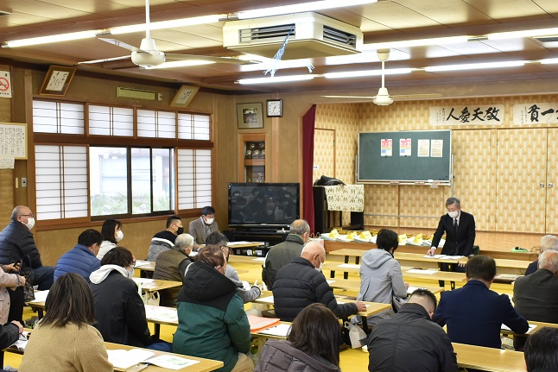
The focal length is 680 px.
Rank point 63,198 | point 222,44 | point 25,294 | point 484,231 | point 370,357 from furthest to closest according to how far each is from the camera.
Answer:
point 484,231, point 63,198, point 222,44, point 25,294, point 370,357

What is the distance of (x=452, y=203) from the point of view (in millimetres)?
9330

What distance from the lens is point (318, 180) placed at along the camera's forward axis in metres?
13.5

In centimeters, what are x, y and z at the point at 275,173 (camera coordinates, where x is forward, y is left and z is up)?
(1347, 5, 23)

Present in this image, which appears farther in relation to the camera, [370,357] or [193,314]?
[193,314]

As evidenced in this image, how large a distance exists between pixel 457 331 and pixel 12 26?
5976 millimetres

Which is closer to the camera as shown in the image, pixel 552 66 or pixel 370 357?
pixel 370 357

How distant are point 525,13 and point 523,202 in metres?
6.62

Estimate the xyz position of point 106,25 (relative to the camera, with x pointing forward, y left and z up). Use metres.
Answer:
(7.55, 1.85, 1.72)

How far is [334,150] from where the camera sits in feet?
46.9

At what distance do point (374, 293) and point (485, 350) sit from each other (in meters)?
1.89

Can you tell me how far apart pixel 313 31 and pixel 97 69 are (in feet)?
18.8

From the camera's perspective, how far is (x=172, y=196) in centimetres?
1289

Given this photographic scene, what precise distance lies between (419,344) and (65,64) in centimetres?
821

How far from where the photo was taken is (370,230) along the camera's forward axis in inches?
561

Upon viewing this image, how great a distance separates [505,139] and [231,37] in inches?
310

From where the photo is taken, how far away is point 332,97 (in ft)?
41.8

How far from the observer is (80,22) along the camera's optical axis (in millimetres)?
7628

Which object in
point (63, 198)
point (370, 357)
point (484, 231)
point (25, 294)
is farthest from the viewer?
point (484, 231)

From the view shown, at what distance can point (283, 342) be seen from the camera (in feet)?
10.2

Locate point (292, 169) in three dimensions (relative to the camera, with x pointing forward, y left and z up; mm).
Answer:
(13349, -268, 314)

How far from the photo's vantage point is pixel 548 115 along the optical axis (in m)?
12.5

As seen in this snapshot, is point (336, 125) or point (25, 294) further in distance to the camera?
point (336, 125)
